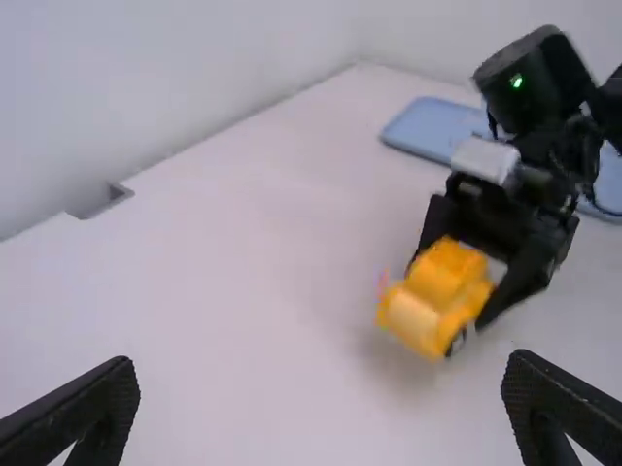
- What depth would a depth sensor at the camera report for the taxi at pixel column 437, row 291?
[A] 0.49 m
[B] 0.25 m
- B
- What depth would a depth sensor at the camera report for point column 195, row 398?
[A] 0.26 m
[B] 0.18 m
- A
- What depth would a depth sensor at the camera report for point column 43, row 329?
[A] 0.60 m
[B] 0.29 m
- B
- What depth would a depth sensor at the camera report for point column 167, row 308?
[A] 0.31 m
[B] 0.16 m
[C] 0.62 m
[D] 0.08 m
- A
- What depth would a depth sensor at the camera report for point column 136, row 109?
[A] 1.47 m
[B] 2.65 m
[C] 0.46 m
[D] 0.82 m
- C
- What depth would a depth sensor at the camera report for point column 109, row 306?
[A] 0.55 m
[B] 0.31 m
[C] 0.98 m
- B
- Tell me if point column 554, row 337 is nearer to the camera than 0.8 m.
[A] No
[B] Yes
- B
